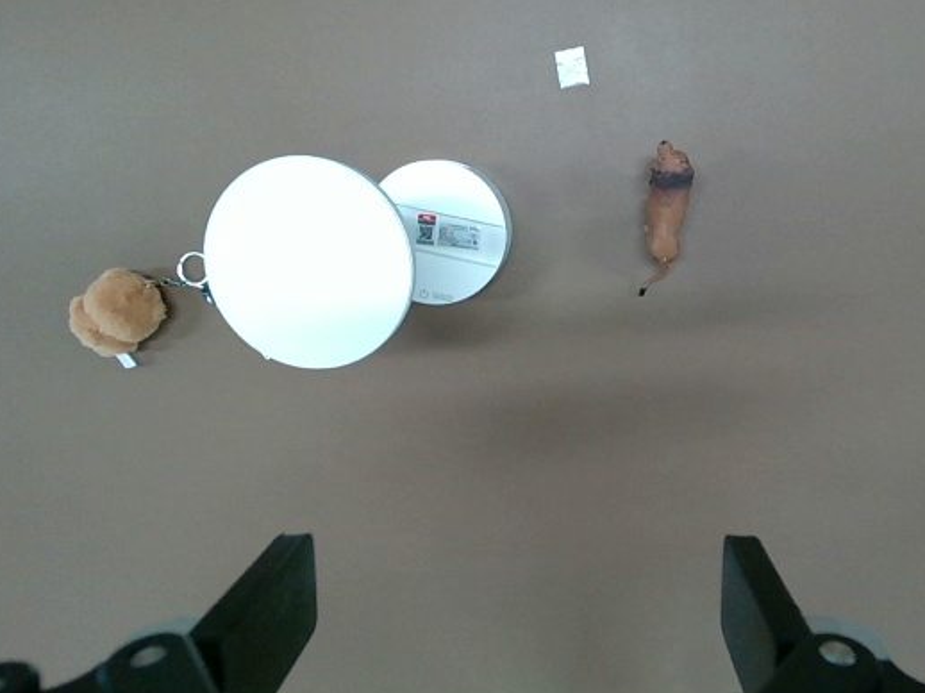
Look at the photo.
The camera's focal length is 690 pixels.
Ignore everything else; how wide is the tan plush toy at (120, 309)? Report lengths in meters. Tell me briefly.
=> About 0.079 m, judging by the image.
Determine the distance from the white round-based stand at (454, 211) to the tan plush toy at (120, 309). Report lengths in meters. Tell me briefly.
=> Close to 0.297 m.
